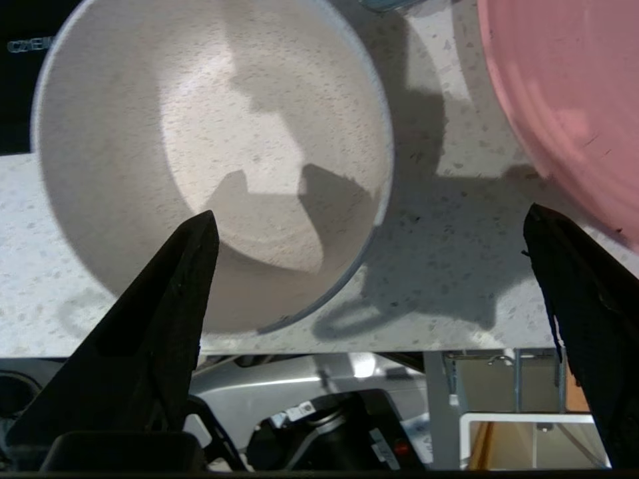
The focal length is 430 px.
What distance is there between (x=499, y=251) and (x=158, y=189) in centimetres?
14.4

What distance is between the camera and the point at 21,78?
196 millimetres

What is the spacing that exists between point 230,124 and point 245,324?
0.085 metres

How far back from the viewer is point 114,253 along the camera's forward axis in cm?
15.8

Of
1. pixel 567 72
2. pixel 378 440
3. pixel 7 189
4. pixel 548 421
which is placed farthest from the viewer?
pixel 378 440

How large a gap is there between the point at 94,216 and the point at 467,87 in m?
0.149

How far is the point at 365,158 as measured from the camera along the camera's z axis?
0.569 feet

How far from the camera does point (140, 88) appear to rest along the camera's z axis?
6.81 inches

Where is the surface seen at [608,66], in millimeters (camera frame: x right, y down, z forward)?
(103, -62, 149)

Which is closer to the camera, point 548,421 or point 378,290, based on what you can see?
point 378,290

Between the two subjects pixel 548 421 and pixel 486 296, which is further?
pixel 548 421

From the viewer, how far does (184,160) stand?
18.7 cm

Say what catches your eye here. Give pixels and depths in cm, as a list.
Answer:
- cream-white bowl (209, 146): 18.4 cm
- pink plate (628, 120): 15.0 cm

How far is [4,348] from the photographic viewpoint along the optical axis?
23.3 centimetres

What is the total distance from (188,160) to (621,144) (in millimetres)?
169

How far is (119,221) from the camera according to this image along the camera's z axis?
16.5 centimetres

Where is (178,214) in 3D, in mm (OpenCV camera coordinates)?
(-61, -11, 187)

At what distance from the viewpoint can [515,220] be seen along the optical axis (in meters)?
0.172
